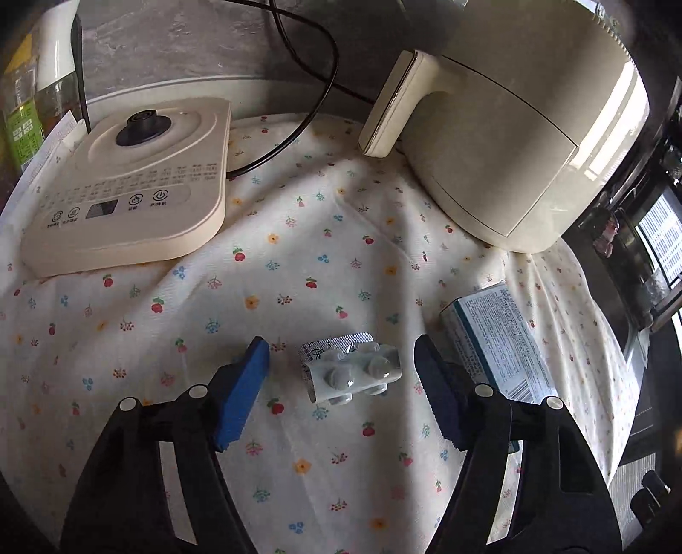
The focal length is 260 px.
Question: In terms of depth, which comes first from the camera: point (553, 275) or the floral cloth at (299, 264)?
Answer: the floral cloth at (299, 264)

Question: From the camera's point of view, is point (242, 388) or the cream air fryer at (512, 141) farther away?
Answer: the cream air fryer at (512, 141)

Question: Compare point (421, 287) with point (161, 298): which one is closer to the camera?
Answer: point (161, 298)

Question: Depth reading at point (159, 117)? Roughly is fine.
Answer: 17 centimetres

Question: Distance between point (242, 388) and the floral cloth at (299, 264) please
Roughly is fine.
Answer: 9 centimetres

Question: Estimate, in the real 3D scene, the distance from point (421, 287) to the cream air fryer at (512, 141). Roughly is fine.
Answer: 13 centimetres

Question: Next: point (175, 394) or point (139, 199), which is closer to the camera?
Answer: point (175, 394)

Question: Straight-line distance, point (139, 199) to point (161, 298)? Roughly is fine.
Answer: 7 centimetres

